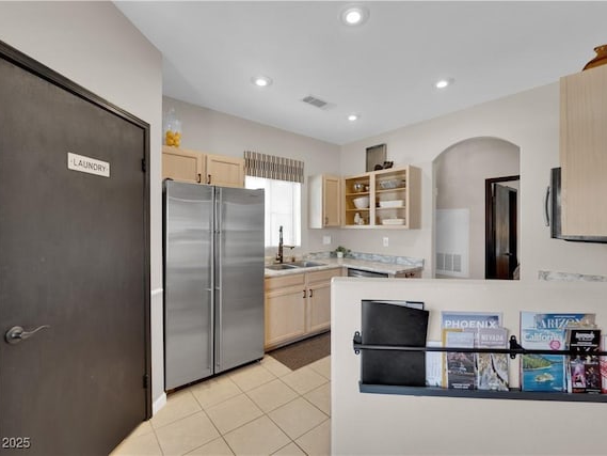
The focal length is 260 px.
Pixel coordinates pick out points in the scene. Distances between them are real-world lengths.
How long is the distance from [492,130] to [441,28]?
1.53 meters

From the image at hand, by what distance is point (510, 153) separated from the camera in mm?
3635

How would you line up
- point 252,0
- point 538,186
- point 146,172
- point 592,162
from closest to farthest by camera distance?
1. point 592,162
2. point 252,0
3. point 146,172
4. point 538,186

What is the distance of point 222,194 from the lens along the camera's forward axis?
7.91 feet

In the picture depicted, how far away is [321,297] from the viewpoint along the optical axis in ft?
11.1

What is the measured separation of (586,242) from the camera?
6.99 feet

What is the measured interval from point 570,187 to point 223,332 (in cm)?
257

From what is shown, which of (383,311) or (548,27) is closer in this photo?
(383,311)

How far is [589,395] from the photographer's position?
0.91 meters

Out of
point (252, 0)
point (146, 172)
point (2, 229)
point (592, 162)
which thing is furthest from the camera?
point (146, 172)

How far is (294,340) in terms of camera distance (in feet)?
10.5

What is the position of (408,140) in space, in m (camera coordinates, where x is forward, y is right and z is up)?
(3.51, 1.45, 1.20)

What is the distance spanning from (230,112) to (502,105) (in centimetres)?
303

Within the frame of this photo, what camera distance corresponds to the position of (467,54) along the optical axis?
1.98m

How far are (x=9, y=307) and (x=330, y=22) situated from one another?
2.28 m

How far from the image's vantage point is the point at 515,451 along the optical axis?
97cm

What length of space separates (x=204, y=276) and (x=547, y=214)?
3.03m

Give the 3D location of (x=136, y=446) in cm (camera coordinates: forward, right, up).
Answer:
(168, -106, -140)

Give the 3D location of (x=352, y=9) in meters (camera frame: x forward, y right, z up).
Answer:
(1.58, 0.31, 1.35)

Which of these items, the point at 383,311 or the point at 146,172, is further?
the point at 146,172

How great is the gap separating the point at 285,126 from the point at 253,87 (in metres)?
1.10

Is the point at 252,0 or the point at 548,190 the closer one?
the point at 252,0

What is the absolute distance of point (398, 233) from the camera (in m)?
3.66
